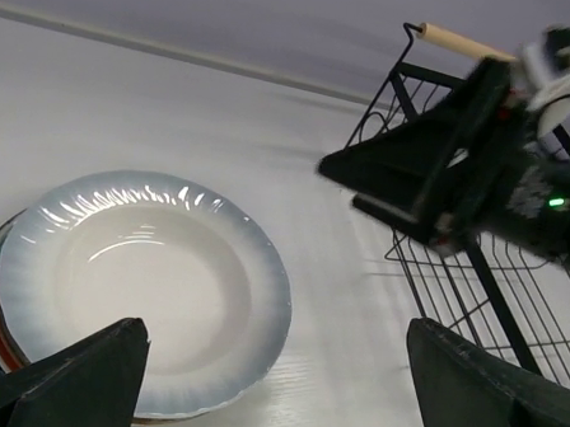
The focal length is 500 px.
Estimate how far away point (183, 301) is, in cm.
40.1
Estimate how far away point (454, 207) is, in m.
0.288
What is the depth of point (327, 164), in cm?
30.8
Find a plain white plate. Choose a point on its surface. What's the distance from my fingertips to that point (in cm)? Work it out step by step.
Where the fingertips would meet: pixel (275, 326), depth: about 14.9 cm
Plain white plate: pixel (115, 245), depth: about 39.9 cm
Forward = object depth - fingertip depth = 39.9 - 14.9 = 25.0 cm
Right of the fingertips: about -13.9 cm
Down from the fingertips: about -3.8 cm
Total distance = sqrt(forward^2 + right^2 + down^2) = sqrt(25.0^2 + (-13.9)^2 + (-3.8)^2) = 28.9 cm
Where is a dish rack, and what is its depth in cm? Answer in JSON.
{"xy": [555, 323], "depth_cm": 70.0}
